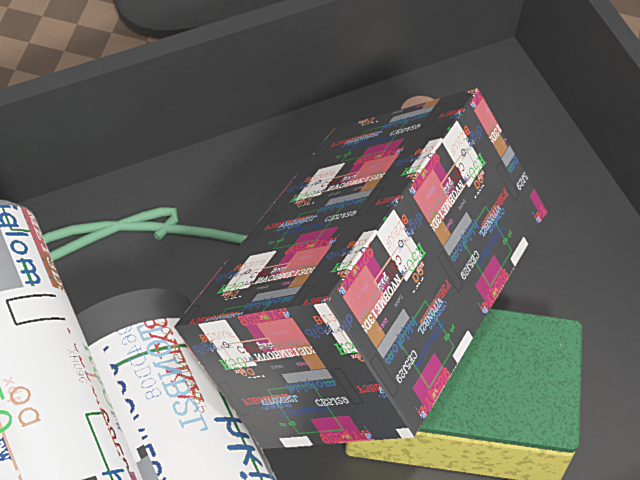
From the viewpoint of this shot, is the box at (367, 277) under 20cm away? Write 1 for yes and 0 for no. -> 0
What's the depth of the spot at pixel (482, 54) in this frame? No need to be exact. -> 71cm
Of the spot at pixel (426, 342) and the spot at pixel (258, 162), is the latter farther from the camera? Write 1 for yes and 0 for no. -> 1
Tell me how far into the scene the spot at pixel (94, 263) sits, measured from the camera. No need to be exact. -> 63cm
